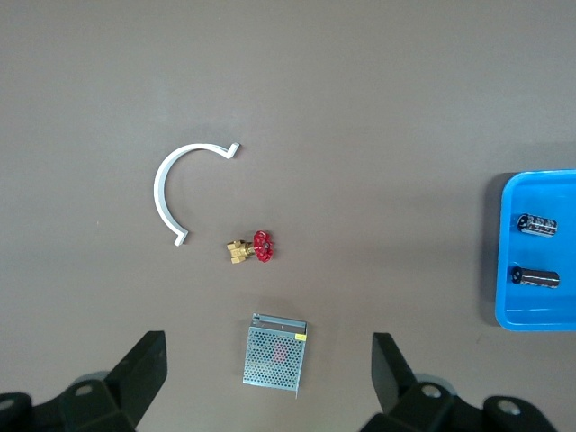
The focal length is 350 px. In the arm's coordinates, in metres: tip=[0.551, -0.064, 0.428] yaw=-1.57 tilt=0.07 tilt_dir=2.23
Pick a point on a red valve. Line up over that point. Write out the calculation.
Red valve: at (263, 238)
Spot straight below the gripper: (298, 223)
Gap right in the picture ~ -0.057 m
Gap up in the picture ~ -0.020 m
Picture right, in the arm's axes = (cos(yaw), sin(yaw)) = (cos(-1.57), sin(-1.57)) = (0.001, -1.000)
Picture up, in the arm's axes = (-sin(yaw), cos(yaw)) = (1.000, 0.001)
Move = gap right * picture right + gap up * picture up = -0.057 * (0.001, -1.000) + (-0.020) * (1.000, 0.001) = (-0.020, 0.057) m
New position = tip + move = (0.551, -0.064) + (-0.020, 0.057) = (0.531, -0.007) m
Length of the move = sqrt((-0.020)**2 + 0.057**2) = 0.060 m
Lined up already (within 0.02 m)? 0.060 >= 0.02, so no
